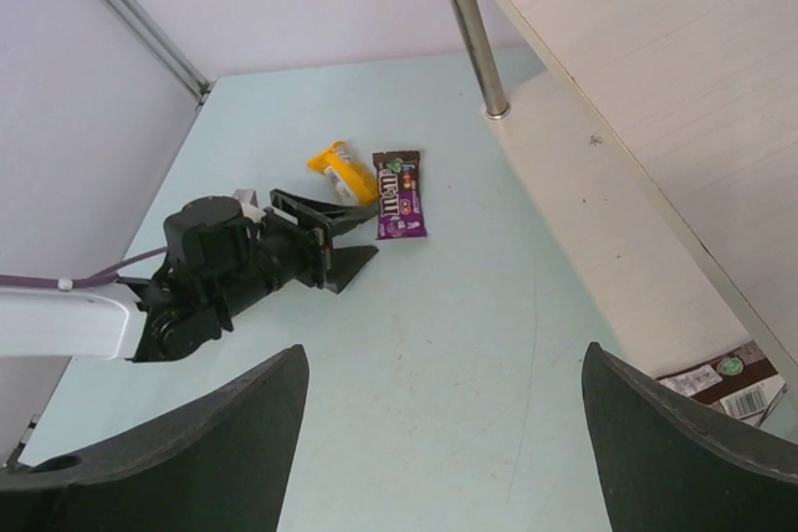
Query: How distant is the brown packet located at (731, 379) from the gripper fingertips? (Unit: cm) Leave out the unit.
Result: 34.7
